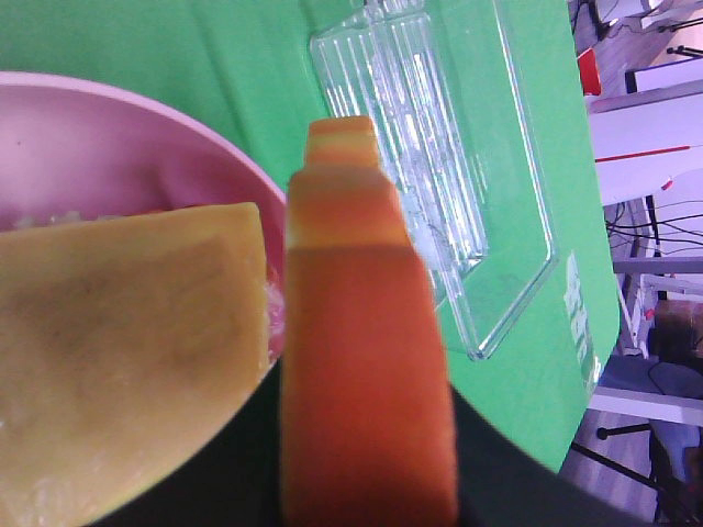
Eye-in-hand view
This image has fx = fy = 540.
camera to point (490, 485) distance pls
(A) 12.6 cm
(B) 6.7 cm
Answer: B
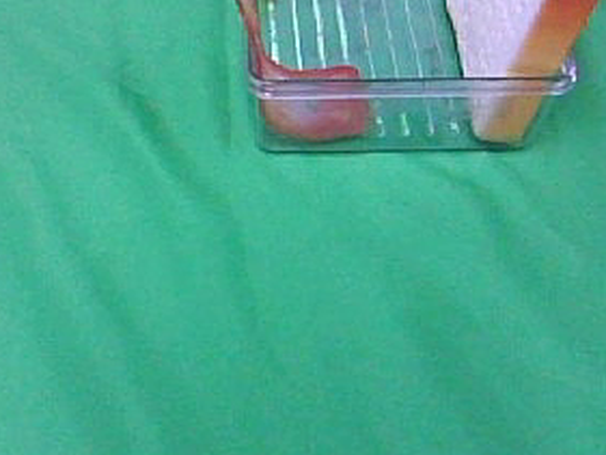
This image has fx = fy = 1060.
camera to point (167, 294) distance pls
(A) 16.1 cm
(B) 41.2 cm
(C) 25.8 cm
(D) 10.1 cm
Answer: B
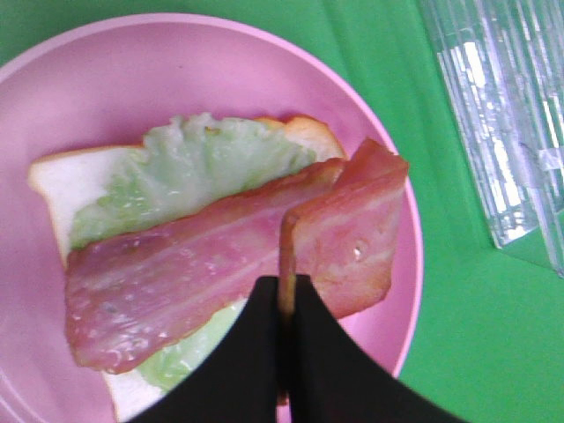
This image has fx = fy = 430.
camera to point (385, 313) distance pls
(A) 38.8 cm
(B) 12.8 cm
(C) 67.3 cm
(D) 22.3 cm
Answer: D
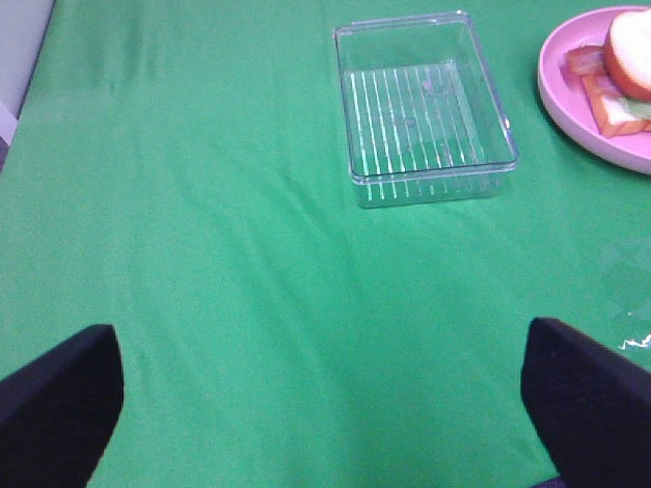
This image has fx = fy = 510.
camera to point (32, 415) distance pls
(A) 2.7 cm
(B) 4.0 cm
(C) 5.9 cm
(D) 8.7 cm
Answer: D
